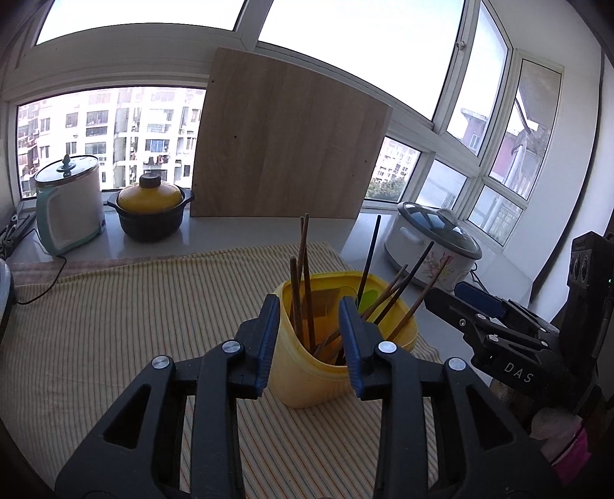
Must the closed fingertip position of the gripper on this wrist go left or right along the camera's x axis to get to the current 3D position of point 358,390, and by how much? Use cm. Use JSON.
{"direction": "right", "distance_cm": 1.7}

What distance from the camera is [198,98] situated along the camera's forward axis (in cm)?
47.2

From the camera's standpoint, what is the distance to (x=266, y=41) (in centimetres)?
45.5

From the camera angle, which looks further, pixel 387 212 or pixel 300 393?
pixel 387 212

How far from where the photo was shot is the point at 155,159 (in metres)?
0.51

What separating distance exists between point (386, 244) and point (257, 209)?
0.37 m

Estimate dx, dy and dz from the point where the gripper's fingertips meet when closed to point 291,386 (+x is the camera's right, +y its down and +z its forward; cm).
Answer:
(-1.6, 11.0, 7.6)

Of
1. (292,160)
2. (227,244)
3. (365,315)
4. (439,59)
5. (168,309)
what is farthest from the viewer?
(439,59)

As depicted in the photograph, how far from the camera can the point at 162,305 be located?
305 mm

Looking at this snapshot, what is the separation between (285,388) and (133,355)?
0.665ft

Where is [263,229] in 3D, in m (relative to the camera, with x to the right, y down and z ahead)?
(-0.112, -0.033, 0.591)

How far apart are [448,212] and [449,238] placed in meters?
0.10

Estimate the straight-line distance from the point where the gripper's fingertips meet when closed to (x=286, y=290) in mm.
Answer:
101

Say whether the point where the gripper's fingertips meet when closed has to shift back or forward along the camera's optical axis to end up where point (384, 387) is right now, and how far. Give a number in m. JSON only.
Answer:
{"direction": "back", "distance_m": 0.067}

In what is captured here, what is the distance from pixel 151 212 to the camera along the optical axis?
375 mm

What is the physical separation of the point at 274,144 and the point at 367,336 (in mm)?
554

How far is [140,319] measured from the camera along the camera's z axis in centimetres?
26.8

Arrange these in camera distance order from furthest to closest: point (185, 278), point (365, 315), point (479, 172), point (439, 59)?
point (479, 172), point (439, 59), point (185, 278), point (365, 315)

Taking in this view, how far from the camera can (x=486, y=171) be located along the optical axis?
1.38m

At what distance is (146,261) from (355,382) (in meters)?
0.43

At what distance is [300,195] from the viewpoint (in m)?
0.67

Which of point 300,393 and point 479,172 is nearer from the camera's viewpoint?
point 300,393

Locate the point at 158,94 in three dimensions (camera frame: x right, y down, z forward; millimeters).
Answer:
(-368, -366, 412)

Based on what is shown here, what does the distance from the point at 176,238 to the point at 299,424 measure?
424mm

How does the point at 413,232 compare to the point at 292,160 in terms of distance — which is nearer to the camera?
the point at 413,232

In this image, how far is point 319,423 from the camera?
0.23 metres

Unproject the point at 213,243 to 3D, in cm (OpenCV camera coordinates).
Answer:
(-20.1, 0.1, 48.3)
